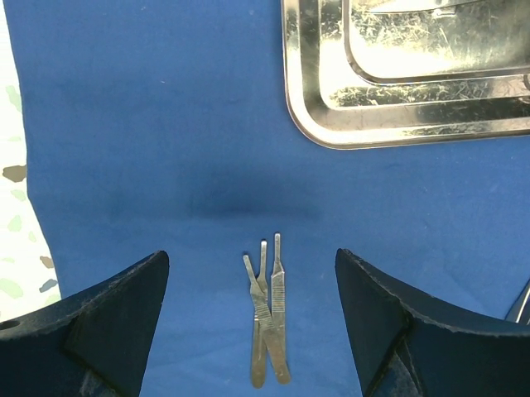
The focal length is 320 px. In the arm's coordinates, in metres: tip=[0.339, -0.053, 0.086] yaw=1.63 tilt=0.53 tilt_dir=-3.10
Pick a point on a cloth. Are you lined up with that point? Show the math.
Cloth: at (166, 145)
Going straight down, the gripper lands at: (255, 208)
Offset right in the picture ≈ -0.054 m
Offset up in the picture ≈ 0.041 m
Picture right, in the arm's axes = (cos(yaw), sin(yaw)) = (cos(1.63), sin(1.63)) = (-0.059, 0.998)
Picture up, in the arm's axes = (-sin(yaw), cos(yaw)) = (-0.998, -0.059)
Move = offset right × picture right + offset up × picture up = -0.054 × (-0.059, 0.998) + 0.041 × (-0.998, -0.059) = (-0.038, -0.056) m
Goal = tip + move = (0.339, -0.053) + (-0.038, -0.056) = (0.301, -0.109) m
Distance to move = √((-0.038)² + (-0.056)²) = 0.068 m
Lined up (within 0.02 m)? 0.068 ≥ 0.02, so no
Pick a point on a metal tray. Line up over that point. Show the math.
Metal tray: at (379, 76)
Going straight down, the gripper lands at: (255, 208)
Offset right in the picture ≈ 0.073 m
Offset up in the picture ≈ 0.082 m
Picture right, in the arm's axes = (cos(yaw), sin(yaw)) = (cos(1.63), sin(1.63)) = (-0.059, 0.998)
Picture up, in the arm's axes = (-sin(yaw), cos(yaw)) = (-0.998, -0.059)
Move = offset right × picture right + offset up × picture up = 0.073 × (-0.059, 0.998) + 0.082 × (-0.998, -0.059) = (-0.086, 0.068) m
Goal = tip + move = (0.339, -0.053) + (-0.086, 0.068) = (0.253, 0.015) m
Distance to move = √((-0.086)² + 0.068²) = 0.110 m
Already lined up (within 0.02 m)? 0.110 ≥ 0.02, so no
